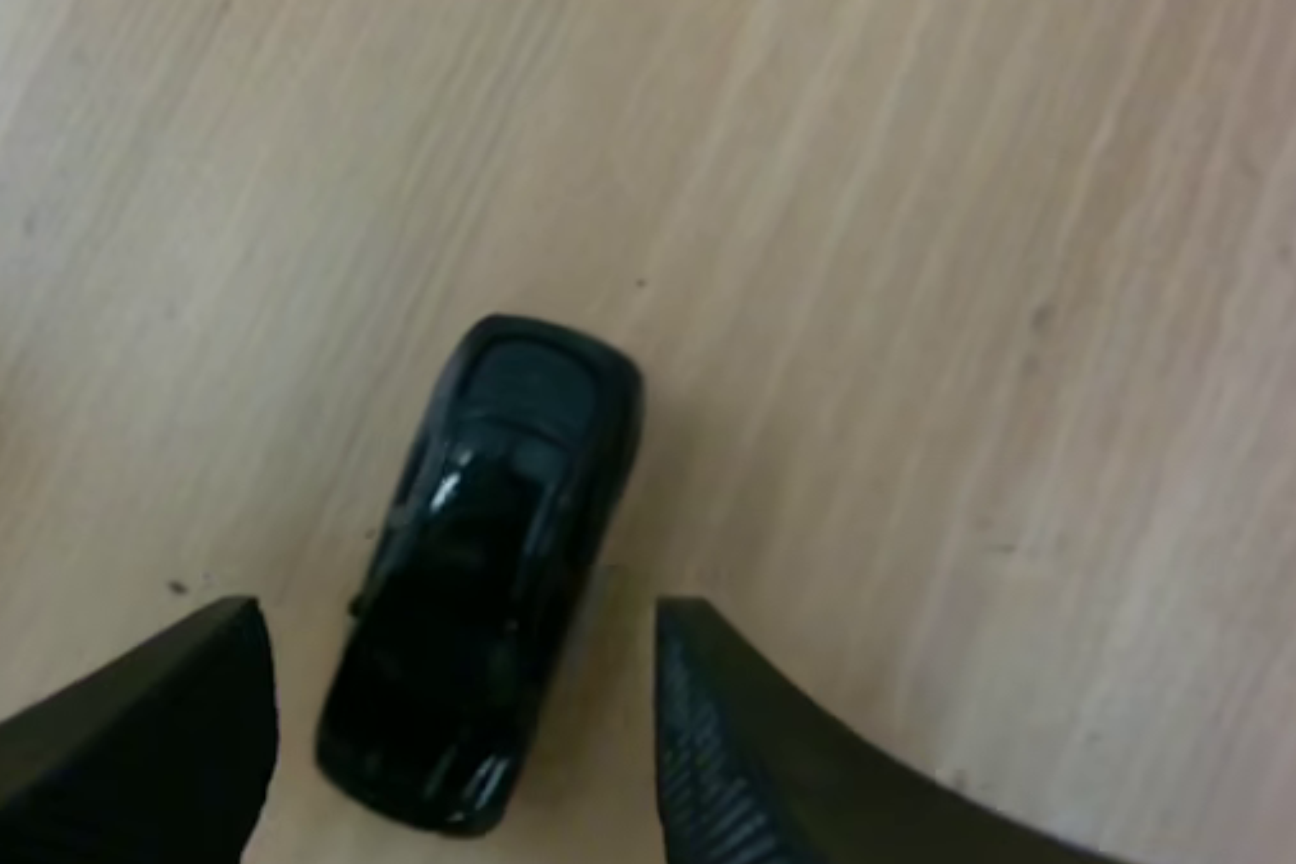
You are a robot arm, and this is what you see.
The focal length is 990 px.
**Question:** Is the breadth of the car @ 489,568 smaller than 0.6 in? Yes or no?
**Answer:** No.

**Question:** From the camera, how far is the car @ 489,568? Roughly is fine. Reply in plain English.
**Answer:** The camera is separated from the car @ 489,568 by 12 cm.

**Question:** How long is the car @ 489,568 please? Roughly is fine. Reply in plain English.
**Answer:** The longest measurement of the car @ 489,568 is around 7 cm.

